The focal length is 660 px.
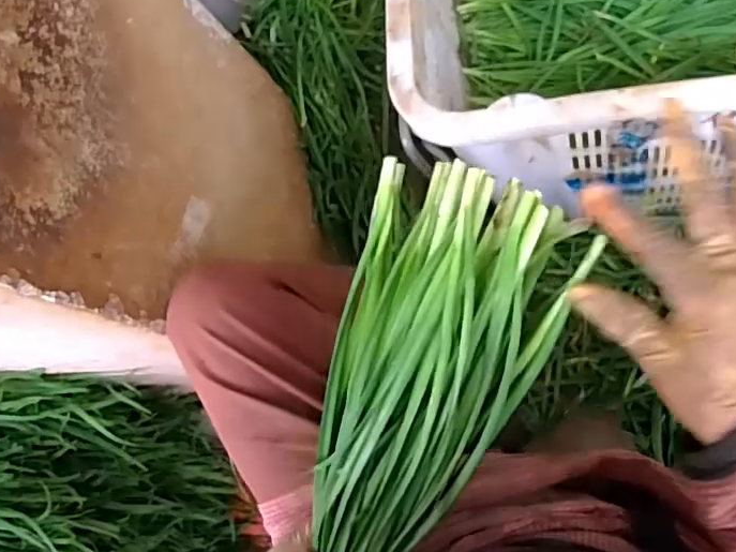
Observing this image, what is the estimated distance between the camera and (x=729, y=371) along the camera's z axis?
250 mm

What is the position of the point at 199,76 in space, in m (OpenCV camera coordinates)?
(-0.186, -0.207, 0.664)

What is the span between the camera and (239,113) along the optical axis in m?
0.731

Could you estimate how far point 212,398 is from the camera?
18.91 inches

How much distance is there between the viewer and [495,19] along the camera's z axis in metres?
0.770

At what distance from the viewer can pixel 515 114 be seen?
49.0 cm

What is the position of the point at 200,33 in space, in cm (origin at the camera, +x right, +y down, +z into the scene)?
(-19.4, -26.0, 67.6)

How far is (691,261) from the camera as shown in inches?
10.12

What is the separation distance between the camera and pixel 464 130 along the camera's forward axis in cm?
50.9

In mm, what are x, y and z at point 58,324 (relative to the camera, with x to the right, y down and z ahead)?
(-244, 38, 473)

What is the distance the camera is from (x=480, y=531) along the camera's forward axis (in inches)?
15.99

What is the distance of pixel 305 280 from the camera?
1.776ft
